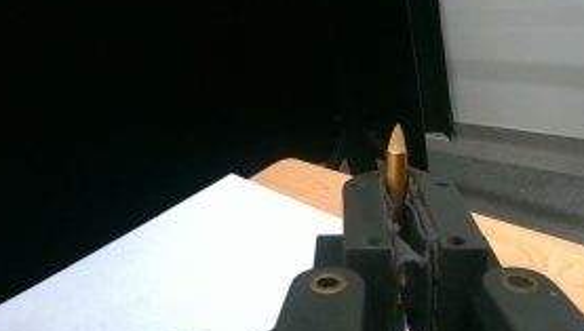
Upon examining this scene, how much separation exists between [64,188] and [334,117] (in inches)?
33.12

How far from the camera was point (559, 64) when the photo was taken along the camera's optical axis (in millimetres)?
1451

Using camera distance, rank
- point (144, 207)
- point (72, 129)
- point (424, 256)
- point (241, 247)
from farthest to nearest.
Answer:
point (144, 207) > point (72, 129) > point (241, 247) > point (424, 256)

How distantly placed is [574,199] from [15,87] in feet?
5.010

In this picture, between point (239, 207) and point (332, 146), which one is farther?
point (332, 146)

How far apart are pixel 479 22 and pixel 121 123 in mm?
1237

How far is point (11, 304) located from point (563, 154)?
1.679m

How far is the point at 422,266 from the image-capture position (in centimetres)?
8.0

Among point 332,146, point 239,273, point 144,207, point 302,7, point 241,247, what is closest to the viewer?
point 239,273

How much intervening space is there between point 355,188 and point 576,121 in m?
1.711

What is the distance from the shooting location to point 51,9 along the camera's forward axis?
3.454 feet

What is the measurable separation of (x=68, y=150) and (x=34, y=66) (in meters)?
0.191

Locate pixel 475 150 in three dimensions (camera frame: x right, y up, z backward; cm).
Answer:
(74.2, 6.1, -177.9)

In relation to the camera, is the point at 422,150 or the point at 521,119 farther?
the point at 521,119

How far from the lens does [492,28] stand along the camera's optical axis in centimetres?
157.8

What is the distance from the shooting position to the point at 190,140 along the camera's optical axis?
1.295m

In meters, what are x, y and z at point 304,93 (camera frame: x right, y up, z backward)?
(0.046, 0.228, -1.492)

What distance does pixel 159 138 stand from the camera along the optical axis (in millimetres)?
1242

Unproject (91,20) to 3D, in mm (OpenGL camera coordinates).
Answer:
(-437, 320, -1099)

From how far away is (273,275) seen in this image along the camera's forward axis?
45.7cm

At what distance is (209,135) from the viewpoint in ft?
4.350

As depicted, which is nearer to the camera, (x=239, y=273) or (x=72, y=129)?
(x=239, y=273)

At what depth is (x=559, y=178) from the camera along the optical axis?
1472mm
